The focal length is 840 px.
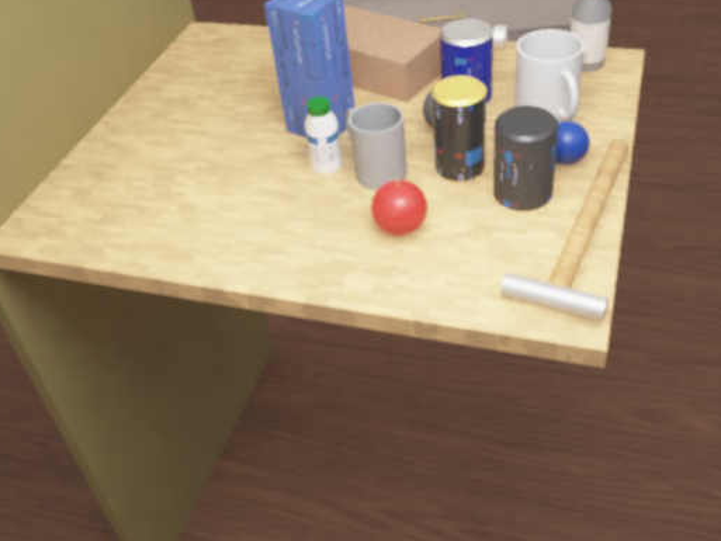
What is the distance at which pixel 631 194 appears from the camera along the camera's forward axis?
7.955ft

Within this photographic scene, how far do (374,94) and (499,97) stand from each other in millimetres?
187

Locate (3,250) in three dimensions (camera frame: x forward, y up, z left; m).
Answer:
(1.063, 0.025, 0.454)

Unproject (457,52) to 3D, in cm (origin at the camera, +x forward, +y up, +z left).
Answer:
(113.9, 29.8, -13.3)

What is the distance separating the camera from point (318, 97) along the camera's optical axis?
108.1cm

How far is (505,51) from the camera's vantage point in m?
1.32

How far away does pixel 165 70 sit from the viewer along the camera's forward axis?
1373 millimetres

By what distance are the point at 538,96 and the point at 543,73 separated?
0.04 meters

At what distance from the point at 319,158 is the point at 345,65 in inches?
5.44

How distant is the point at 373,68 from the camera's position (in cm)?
123.1

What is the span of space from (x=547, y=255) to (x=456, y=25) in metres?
0.39

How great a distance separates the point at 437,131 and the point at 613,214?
0.776ft

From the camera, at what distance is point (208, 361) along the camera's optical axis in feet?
5.78

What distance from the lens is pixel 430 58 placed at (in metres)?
1.24

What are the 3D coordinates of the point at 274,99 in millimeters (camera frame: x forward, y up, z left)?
(1276, 262, 131)

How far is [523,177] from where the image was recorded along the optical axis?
3.239 ft

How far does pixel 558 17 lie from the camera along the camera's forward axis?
2473 millimetres

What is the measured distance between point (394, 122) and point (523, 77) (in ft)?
0.63
